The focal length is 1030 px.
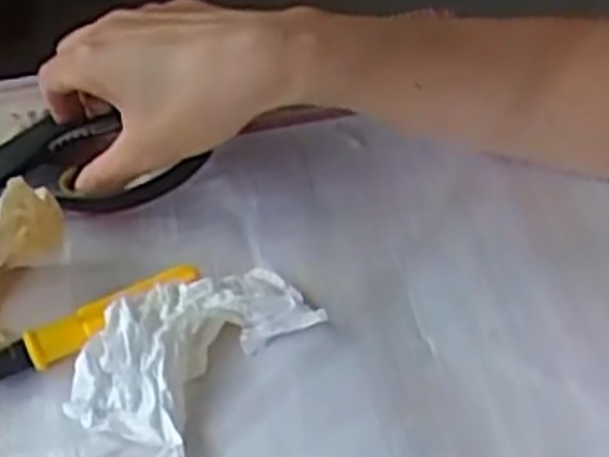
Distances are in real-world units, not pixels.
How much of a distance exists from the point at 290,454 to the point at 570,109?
0.698ft

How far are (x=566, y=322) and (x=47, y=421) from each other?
8.98 inches

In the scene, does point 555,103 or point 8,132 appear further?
point 8,132

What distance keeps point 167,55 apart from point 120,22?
0.037 meters

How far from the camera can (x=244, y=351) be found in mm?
452

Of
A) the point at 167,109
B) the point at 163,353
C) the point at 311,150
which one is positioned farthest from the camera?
the point at 311,150

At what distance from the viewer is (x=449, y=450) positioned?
410 millimetres

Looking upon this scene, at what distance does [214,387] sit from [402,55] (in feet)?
0.563

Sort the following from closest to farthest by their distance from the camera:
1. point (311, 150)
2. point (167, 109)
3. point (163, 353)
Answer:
point (163, 353) → point (167, 109) → point (311, 150)

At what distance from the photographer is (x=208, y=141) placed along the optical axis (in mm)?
477

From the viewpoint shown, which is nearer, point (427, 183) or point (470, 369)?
point (470, 369)

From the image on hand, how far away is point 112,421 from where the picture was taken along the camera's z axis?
430mm

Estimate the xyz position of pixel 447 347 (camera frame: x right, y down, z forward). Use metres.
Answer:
(0.062, 0.052, 0.445)

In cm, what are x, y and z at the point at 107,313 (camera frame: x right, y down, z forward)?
(-8.4, 3.6, 44.1)

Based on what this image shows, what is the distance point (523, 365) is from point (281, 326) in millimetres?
105

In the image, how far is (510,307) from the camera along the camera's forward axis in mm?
454

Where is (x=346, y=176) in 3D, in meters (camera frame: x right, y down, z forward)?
(0.021, -0.027, 0.525)

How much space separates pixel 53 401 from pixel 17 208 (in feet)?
0.282

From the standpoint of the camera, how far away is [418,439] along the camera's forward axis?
16.31 inches

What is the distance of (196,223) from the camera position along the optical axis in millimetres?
506

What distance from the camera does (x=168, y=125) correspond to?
0.474 metres

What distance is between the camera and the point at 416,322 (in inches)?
17.88

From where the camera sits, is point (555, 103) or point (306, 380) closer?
point (306, 380)
